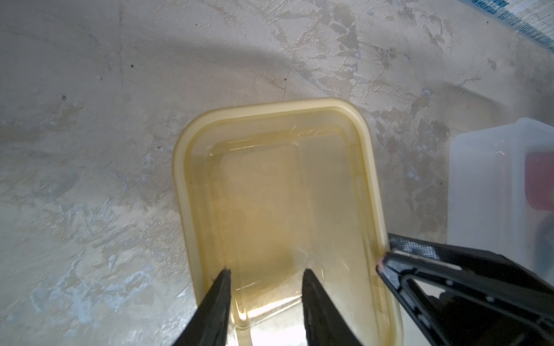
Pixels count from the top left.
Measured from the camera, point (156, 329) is 14 cm away.
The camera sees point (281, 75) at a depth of 18 cm.
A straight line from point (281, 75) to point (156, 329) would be 22 cm long.
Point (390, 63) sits 22 cm from the camera.
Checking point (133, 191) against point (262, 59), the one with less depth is point (133, 191).
